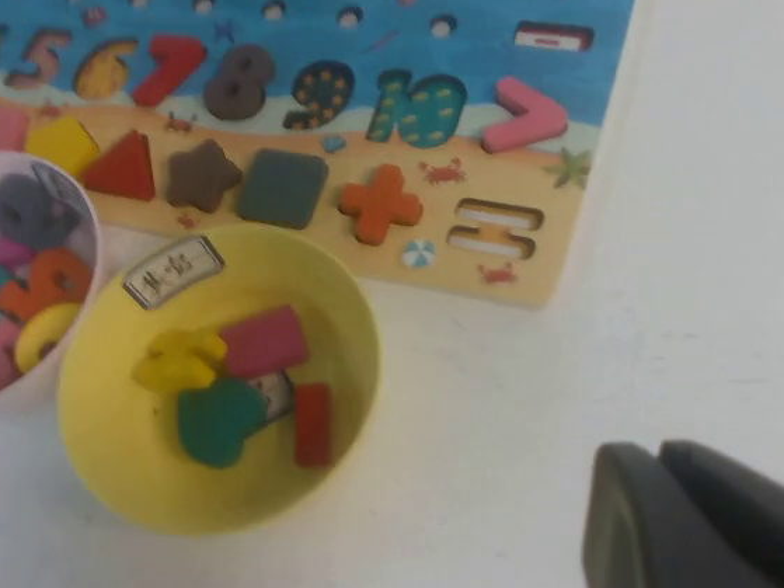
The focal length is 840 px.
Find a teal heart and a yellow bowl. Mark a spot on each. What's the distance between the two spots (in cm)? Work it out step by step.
Teal heart: pixel (218, 416), depth ≈ 33.4 cm
Yellow bowl: pixel (118, 427), depth ≈ 34.0 cm
Difference in the image plane ≈ 4.1 cm
Depth difference = 34.0 - 33.4 = 0.6 cm
Total distance = √(difference in the image plane² + depth difference²) = √(4.1² + 0.6²) = 4.1 cm
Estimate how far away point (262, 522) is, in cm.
30.1
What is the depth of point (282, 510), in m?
0.302
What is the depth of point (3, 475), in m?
0.364
